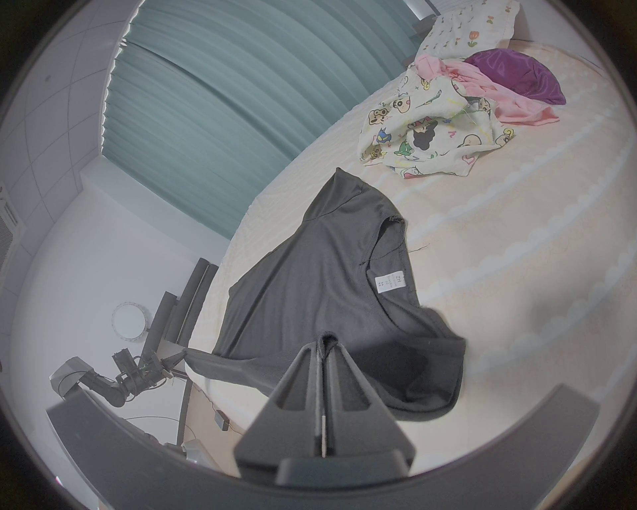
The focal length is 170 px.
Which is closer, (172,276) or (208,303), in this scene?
(208,303)

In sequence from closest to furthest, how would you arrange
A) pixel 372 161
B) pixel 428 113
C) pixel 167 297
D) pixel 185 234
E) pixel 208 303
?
1. pixel 428 113
2. pixel 372 161
3. pixel 208 303
4. pixel 167 297
5. pixel 185 234

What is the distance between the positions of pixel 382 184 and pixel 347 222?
0.315 ft

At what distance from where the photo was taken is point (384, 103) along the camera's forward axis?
25.7 centimetres

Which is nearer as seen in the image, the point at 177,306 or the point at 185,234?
the point at 177,306

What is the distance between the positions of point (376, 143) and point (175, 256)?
2.667 metres

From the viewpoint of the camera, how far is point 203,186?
1796mm

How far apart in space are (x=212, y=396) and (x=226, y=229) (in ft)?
8.138

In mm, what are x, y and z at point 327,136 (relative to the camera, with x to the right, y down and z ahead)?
(52, -660, 848)

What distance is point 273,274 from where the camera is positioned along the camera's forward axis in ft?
1.306

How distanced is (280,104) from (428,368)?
1.722 meters

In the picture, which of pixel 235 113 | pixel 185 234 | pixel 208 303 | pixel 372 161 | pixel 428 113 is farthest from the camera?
pixel 185 234

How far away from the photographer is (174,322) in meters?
1.596

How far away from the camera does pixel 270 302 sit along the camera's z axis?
0.353m

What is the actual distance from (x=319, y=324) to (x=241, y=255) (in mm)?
662

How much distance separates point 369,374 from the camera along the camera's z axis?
0.477ft

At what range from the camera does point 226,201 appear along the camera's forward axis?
1998 mm

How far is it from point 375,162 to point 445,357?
1.204 ft

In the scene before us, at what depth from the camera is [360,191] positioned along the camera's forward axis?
31.8 centimetres

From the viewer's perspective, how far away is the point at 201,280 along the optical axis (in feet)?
6.610

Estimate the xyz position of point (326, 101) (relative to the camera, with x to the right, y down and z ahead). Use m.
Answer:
(0.064, -1.236, 1.097)

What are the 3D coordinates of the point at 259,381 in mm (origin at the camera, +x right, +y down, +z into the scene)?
(-95, 203, 230)

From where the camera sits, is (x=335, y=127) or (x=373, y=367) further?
(x=335, y=127)
